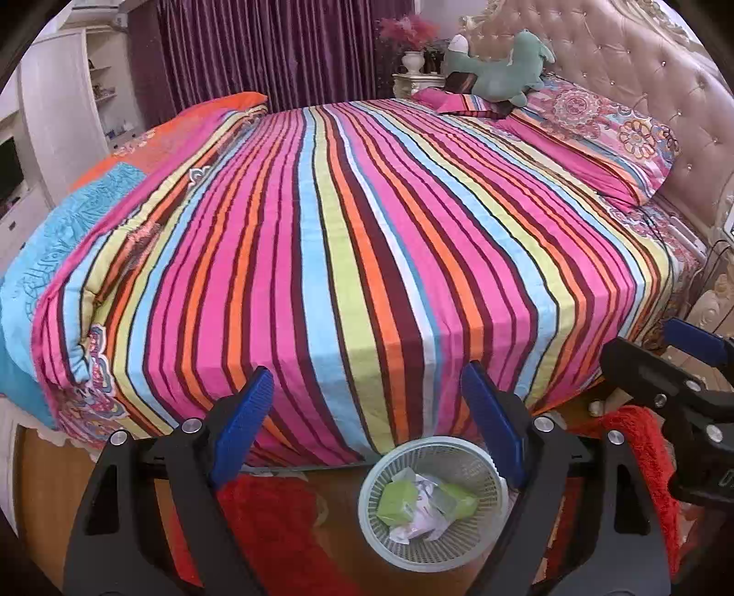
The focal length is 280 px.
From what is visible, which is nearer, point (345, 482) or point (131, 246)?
point (131, 246)

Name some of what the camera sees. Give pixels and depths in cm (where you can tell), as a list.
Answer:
- bin [395,550]
- striped bed [367,229]: 39.8 cm
- curtain [275,50]

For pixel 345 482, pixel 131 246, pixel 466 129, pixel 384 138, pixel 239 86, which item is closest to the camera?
pixel 131 246

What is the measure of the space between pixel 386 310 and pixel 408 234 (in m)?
0.14

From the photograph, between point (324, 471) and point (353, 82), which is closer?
point (324, 471)

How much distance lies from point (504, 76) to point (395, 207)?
992 mm

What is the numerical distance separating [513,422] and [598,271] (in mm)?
405

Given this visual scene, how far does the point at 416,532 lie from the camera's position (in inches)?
15.31

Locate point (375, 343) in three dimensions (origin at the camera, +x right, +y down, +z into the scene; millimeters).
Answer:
(9, 46, 284)

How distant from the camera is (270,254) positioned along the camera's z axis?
14.76 inches

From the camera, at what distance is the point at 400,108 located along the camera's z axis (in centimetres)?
113.0

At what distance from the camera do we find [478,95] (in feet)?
3.20

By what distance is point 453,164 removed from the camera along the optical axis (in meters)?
0.57

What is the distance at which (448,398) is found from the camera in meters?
0.34

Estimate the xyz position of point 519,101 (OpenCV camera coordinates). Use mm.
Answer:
(587, -751, 763)

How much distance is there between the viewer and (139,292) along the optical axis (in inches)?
13.63

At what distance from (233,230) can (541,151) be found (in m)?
0.90

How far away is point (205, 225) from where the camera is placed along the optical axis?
45.3 centimetres
